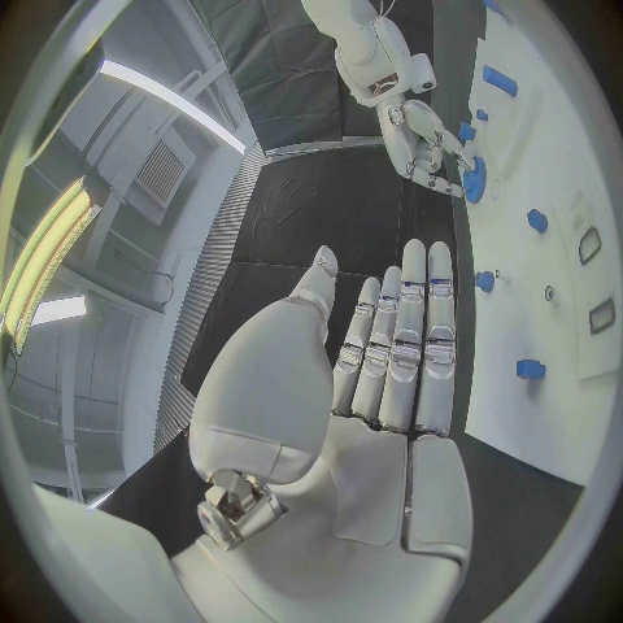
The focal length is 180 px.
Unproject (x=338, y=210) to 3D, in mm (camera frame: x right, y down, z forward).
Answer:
(122, -438, 859)

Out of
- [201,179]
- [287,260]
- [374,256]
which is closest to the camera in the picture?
[374,256]

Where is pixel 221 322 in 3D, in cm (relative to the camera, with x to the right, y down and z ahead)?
(-55.3, 3.7, 95.2)

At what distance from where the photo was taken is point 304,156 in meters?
1.08

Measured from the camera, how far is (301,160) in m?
1.07

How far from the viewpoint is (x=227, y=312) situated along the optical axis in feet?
3.14

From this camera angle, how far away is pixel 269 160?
123.1 centimetres

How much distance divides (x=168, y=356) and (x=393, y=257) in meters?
1.69

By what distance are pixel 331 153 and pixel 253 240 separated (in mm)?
709

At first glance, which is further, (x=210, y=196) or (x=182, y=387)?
(x=210, y=196)

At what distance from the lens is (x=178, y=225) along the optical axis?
4.603 feet

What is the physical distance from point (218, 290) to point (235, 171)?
1.11 metres

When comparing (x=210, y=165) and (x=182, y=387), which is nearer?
(x=182, y=387)

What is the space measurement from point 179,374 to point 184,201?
145.5cm

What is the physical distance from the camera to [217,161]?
4.998 ft

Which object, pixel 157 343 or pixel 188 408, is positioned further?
pixel 157 343

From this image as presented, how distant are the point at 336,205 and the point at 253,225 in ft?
1.85

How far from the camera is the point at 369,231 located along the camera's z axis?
770 millimetres

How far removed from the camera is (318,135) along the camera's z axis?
3.263ft

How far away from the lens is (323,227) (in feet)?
2.83

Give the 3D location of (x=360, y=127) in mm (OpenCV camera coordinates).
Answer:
(318, -1050, 942)

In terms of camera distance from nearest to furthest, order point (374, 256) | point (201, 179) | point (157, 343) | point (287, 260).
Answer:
point (374, 256) → point (287, 260) → point (157, 343) → point (201, 179)

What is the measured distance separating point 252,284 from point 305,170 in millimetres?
707
